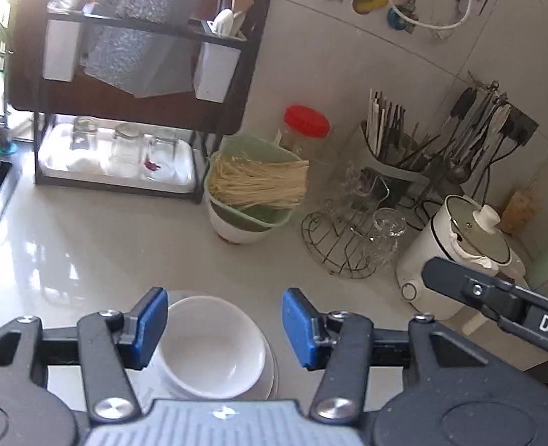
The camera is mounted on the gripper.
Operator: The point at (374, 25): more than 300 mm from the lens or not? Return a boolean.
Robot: True
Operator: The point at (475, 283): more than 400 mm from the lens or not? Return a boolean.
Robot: False
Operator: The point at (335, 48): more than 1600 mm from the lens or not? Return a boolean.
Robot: False
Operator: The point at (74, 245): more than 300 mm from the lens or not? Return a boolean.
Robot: True
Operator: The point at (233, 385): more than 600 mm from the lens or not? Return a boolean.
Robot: False
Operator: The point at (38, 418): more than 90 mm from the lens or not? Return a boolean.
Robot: False
